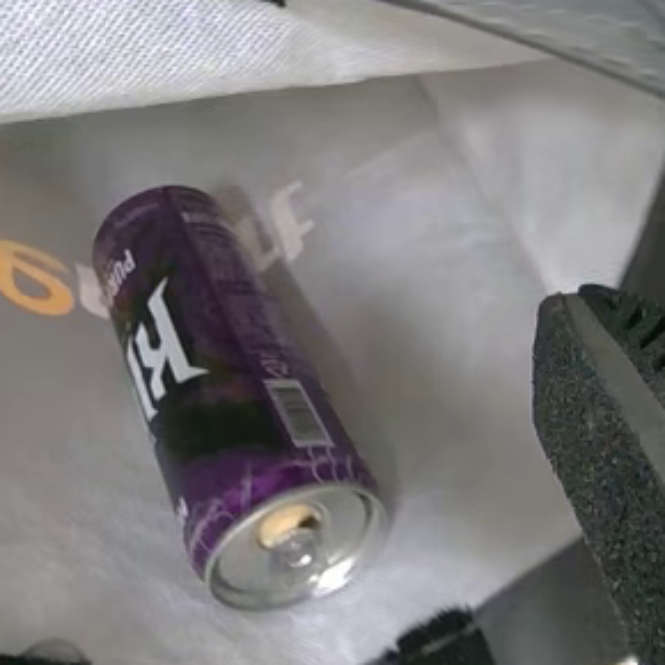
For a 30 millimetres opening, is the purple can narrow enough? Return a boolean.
False
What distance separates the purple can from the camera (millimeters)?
Roughly 267 millimetres.
